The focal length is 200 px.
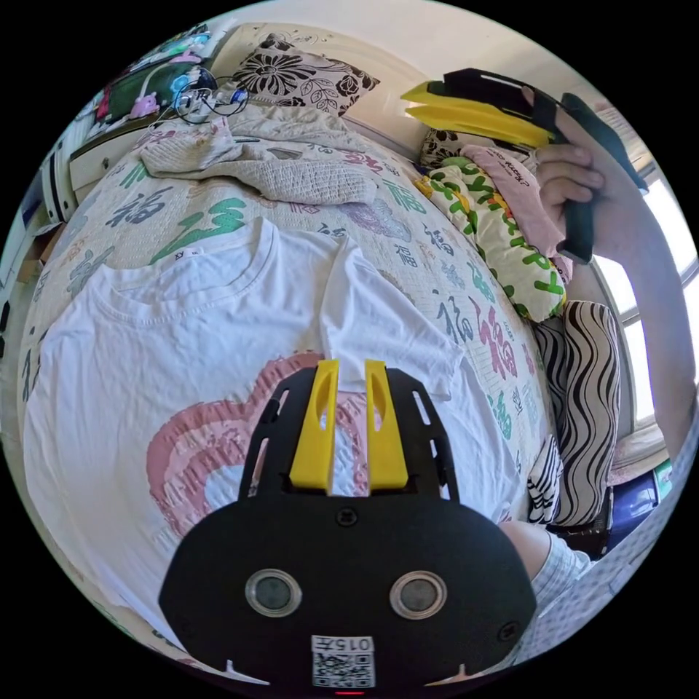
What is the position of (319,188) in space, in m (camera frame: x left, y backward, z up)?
(0.055, -0.270, 0.277)

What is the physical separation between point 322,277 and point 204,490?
0.26 meters

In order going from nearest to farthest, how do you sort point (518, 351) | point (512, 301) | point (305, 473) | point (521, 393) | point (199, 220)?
point (305, 473) → point (199, 220) → point (521, 393) → point (518, 351) → point (512, 301)

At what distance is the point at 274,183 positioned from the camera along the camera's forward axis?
228 millimetres

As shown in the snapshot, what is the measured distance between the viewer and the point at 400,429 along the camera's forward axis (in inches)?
3.05

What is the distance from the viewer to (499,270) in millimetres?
659

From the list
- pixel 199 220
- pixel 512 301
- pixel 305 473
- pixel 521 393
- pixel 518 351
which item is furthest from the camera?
pixel 512 301

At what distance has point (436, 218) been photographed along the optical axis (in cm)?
54.3

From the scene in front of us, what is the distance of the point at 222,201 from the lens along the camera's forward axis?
0.646 feet

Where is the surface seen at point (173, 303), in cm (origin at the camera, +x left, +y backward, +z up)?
(16.5, -14.2, 4.8)

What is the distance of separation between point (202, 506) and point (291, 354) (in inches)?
6.28

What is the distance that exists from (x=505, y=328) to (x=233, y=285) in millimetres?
670

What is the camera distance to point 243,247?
0.661ft

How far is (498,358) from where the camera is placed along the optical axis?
398mm

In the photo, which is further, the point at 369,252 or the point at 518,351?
the point at 518,351

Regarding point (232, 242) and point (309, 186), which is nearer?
point (232, 242)

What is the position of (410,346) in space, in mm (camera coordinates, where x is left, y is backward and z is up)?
(-78, -269, 13)

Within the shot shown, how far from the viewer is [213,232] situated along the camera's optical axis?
180 millimetres

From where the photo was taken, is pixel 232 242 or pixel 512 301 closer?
pixel 232 242

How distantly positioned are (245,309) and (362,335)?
13.3cm

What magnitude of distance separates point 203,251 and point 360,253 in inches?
8.30

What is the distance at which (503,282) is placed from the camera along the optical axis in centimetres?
66.2

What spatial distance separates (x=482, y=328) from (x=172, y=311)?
0.53 m
